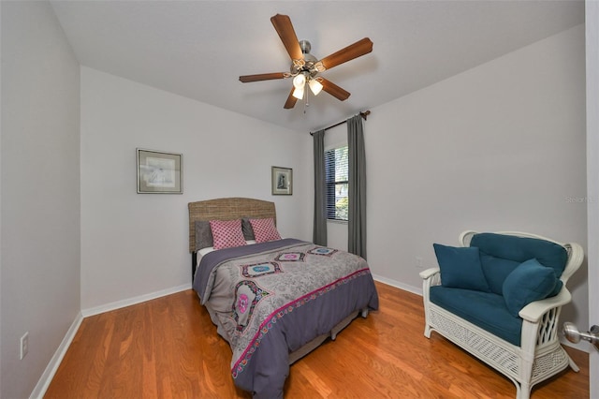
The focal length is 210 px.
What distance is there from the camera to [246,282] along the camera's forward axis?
1.65 meters

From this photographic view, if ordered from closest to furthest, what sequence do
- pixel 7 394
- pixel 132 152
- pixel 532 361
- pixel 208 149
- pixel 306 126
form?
pixel 7 394
pixel 532 361
pixel 132 152
pixel 208 149
pixel 306 126

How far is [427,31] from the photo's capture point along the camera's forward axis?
179 cm

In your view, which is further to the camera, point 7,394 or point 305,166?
point 305,166

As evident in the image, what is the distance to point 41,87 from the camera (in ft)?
4.85

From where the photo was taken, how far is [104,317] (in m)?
2.21

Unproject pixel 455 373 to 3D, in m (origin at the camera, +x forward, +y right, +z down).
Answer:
(1.51, 1.13, 1.25)

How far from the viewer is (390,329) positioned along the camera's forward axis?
6.63 ft

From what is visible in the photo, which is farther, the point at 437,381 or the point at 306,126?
the point at 306,126

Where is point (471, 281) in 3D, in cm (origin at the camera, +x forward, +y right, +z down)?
(182, 149, 71)

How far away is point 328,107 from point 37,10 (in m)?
2.86

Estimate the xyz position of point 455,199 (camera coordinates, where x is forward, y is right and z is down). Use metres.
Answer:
(2.46, 1.83, -0.01)

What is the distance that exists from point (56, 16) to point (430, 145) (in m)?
3.79

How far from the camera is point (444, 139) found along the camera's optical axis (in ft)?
8.30

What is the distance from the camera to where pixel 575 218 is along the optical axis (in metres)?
1.76

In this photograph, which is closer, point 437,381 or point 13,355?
point 13,355

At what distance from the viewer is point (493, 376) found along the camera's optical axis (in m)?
1.48

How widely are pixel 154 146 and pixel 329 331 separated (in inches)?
114

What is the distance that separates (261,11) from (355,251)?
3127 millimetres

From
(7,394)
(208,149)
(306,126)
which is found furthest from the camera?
(306,126)

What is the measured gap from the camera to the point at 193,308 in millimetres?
2404

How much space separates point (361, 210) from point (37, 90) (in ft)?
11.3

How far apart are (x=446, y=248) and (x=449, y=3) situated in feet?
6.48
